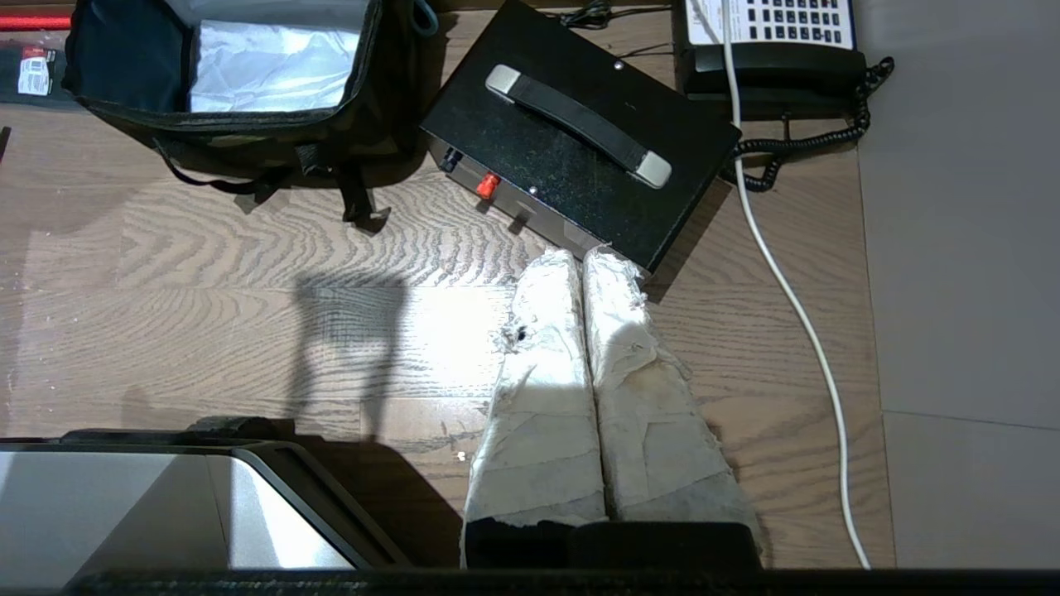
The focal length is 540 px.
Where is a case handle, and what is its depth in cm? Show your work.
Location: (524, 92)
Opposite edges: (492, 70), (668, 177)
Size in the image = sqrt((668 - 492)^2 + (177 - 70)^2) = 206 px
Real size: about 19.9 cm
Depth = focal length * real size / size in the image = 540 * 19.9 / 206 = 52.2 cm
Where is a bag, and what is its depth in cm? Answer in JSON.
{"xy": [303, 147], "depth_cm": 54.1}
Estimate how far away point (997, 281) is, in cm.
44.5
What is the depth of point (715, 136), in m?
0.505
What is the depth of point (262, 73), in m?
0.685
